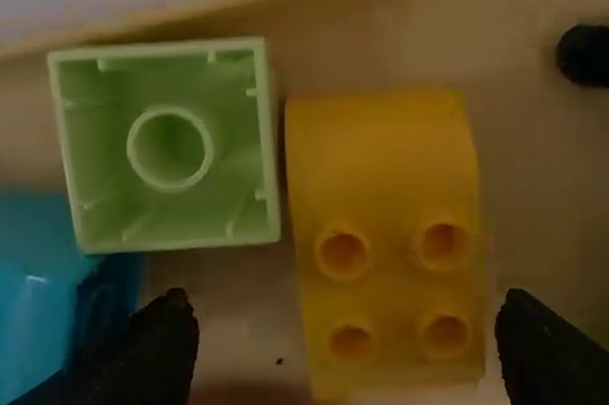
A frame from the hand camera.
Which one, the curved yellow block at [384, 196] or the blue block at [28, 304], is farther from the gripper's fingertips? the blue block
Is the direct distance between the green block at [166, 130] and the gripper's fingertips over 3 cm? yes
